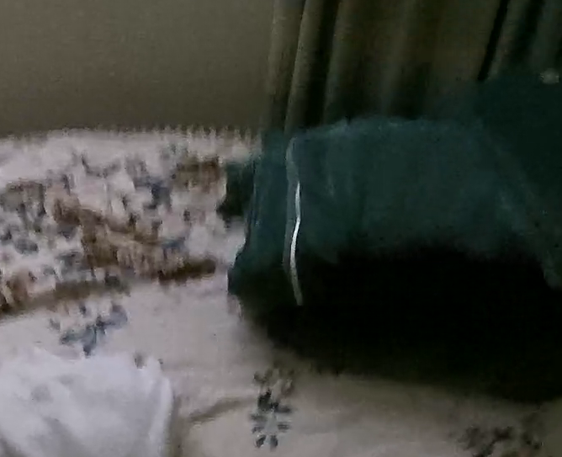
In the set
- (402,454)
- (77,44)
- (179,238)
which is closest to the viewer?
(402,454)

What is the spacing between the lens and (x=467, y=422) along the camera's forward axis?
640 mm

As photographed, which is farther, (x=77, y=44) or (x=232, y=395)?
(x=77, y=44)

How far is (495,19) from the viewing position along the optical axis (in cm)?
125.9

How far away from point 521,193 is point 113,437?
1.951ft

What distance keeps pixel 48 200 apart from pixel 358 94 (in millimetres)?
843

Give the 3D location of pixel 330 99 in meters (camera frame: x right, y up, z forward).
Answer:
(0.129, 0.349, 1.361)

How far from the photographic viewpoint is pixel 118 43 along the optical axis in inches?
53.45

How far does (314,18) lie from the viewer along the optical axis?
4.146ft

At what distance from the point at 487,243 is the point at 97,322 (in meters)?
0.55

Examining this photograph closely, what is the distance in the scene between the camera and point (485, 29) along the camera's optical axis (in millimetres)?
1270

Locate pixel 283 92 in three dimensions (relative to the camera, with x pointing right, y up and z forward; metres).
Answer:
(0.009, 0.364, 1.354)

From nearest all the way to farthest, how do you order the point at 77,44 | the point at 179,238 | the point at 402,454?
the point at 402,454 → the point at 179,238 → the point at 77,44

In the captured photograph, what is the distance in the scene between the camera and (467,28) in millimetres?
1294

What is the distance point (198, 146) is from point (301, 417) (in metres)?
0.76

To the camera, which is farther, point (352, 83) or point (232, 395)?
point (352, 83)

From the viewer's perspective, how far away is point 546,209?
619 millimetres

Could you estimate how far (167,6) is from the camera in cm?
132.2

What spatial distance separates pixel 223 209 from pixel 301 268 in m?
0.36

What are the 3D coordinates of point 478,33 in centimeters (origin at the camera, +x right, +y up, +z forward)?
(52.4, 56.1, 128.5)

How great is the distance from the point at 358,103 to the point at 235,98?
344mm

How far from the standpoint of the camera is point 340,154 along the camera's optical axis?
30.58 inches

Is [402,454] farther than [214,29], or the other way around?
[214,29]
